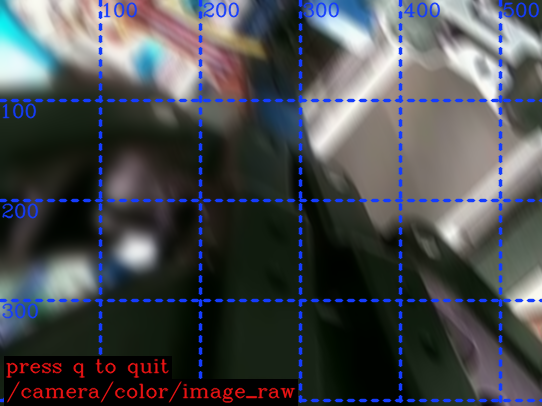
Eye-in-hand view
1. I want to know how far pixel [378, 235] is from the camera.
The range from the camera to pixel [378, 235] is 0.122 meters.
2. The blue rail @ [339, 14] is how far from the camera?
Seen from the camera, the blue rail @ [339, 14] lies at a depth of 0.152 meters.
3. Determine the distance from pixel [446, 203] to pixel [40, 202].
The distance from pixel [446, 203] to pixel [40, 202] is 0.136 meters.
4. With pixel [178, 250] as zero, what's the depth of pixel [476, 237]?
The depth of pixel [476, 237] minus the depth of pixel [178, 250] comes out to 0.072 meters.
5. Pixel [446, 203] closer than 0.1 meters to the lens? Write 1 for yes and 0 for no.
0
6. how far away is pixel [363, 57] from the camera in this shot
From the lens, pixel [363, 57] is about 0.172 meters away.
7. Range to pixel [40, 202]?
From the look of it, pixel [40, 202] is 0.096 meters from the camera.
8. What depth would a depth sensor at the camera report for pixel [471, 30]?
Pixel [471, 30] appears at a camera distance of 0.151 meters.
